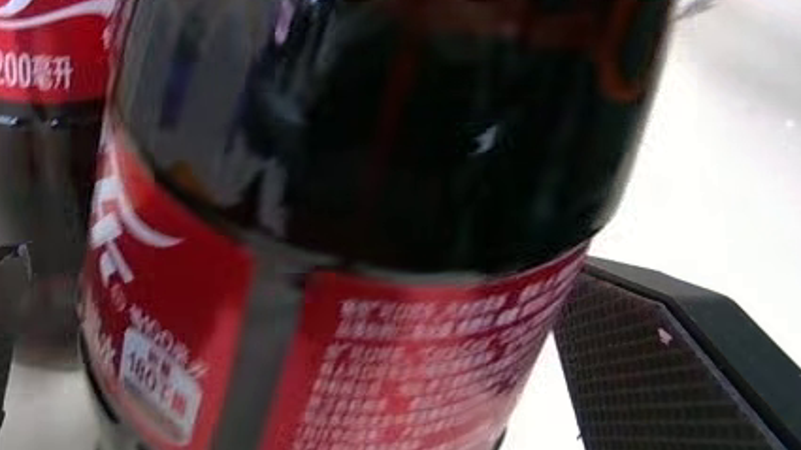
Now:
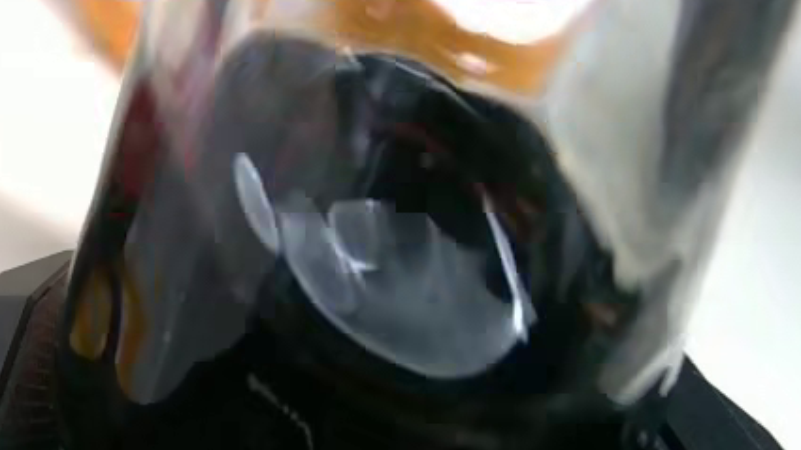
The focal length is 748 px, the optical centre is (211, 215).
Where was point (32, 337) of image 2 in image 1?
on the gripper
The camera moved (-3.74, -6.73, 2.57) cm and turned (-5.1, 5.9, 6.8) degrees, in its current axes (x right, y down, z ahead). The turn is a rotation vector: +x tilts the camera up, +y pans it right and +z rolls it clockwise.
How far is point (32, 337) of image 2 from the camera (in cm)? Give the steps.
In image 1: it moves with the camera, so can't triangulate
Depth ≈ 7.3 cm
